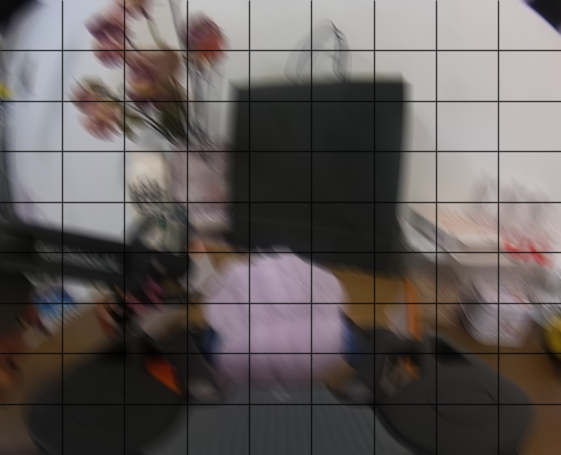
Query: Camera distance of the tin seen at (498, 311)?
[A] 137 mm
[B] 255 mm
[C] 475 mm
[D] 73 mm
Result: B
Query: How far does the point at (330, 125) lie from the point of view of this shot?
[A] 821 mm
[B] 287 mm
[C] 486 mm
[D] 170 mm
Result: B
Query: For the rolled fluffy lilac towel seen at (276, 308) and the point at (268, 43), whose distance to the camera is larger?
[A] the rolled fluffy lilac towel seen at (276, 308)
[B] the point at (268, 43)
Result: B
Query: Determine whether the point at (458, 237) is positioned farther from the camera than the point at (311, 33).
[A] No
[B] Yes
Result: A
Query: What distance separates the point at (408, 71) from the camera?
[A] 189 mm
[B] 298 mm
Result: B
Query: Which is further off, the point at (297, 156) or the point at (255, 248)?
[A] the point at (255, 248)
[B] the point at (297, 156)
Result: A
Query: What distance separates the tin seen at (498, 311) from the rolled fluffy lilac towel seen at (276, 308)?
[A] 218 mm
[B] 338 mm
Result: B
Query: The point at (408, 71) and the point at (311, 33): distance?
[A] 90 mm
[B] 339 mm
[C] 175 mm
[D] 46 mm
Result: C
